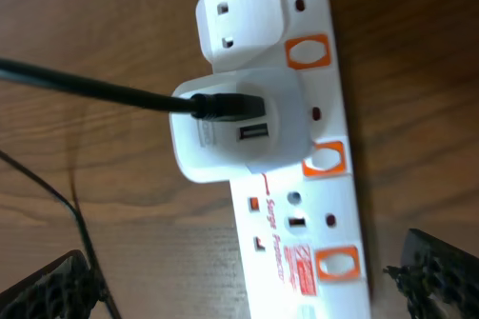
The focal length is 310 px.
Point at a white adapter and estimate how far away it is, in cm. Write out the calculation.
Location: (227, 150)
Endpoints: (172, 135), (306, 112)
Size in pixels = √((306 - 172)² + (135 - 112)²) = 136 px
True size ≈ 6.4 cm
Depth = focal length · true size / size in pixels = 310 · 6.4 / 136 = 14.6 cm
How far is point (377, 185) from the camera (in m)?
0.172
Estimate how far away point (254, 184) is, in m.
0.171
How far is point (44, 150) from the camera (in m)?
0.270
